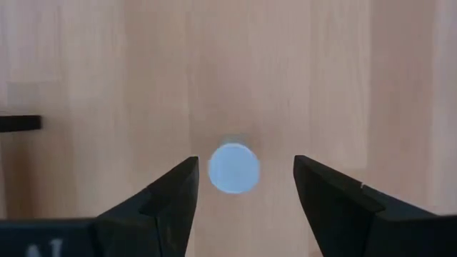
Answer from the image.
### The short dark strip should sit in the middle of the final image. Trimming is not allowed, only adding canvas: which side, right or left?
left

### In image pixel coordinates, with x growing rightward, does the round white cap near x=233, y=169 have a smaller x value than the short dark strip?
no

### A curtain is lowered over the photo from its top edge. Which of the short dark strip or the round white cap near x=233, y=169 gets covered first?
the short dark strip

